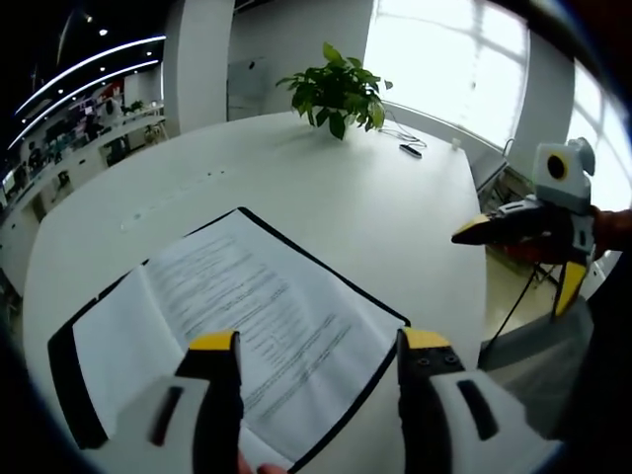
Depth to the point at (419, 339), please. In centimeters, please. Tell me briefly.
8.7 cm from the camera.
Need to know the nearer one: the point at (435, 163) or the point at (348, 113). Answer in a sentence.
The point at (348, 113) is closer.
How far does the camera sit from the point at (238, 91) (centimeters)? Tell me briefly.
Maybe 253.8 cm.
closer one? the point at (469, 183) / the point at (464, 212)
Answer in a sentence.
The point at (464, 212) is closer to the camera.
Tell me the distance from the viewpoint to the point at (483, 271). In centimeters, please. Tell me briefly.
Looks like 29.2 cm.
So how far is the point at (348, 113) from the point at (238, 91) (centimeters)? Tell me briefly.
Estimated: 303.0 cm.
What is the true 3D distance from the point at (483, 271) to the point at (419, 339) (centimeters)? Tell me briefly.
Looks like 32.7 cm.
